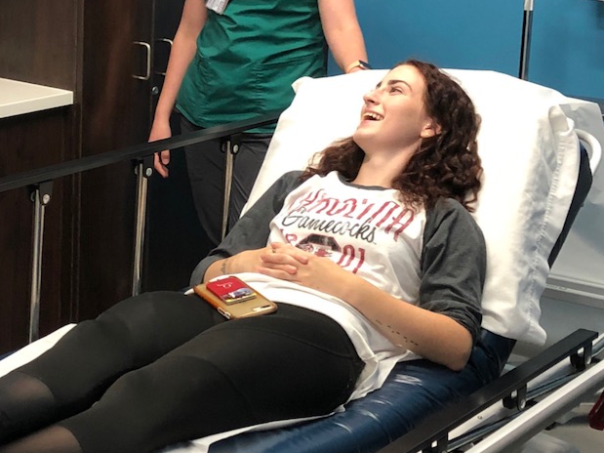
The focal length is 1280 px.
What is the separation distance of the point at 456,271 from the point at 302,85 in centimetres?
74

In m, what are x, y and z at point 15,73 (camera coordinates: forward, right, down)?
(3.38, -0.76, -0.41)

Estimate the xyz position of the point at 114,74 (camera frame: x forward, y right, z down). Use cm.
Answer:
(333, -49, -40)

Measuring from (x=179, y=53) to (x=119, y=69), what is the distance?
23 centimetres

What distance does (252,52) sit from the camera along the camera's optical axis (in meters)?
3.08

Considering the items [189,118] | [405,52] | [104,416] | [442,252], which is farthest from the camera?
[405,52]

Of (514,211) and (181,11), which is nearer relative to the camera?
(514,211)

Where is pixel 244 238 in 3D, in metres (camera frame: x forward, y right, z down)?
(2.49, -0.11, 0.02)

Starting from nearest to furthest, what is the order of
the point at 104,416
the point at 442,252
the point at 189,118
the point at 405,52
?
1. the point at 104,416
2. the point at 442,252
3. the point at 189,118
4. the point at 405,52

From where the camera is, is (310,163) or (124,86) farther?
(124,86)

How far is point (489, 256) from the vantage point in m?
2.37

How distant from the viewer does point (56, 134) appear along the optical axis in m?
3.29

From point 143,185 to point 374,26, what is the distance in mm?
1589

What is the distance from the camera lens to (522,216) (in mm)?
2389

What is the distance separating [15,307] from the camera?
3.32m

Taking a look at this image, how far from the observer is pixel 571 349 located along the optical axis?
7.28 ft

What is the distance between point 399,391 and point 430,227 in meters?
0.32

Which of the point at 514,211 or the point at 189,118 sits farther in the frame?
the point at 189,118

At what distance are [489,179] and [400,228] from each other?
245 millimetres

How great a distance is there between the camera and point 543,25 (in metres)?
3.67

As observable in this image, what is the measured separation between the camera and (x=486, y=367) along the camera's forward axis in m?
2.34

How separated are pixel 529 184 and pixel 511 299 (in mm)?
233

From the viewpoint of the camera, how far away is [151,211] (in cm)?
353
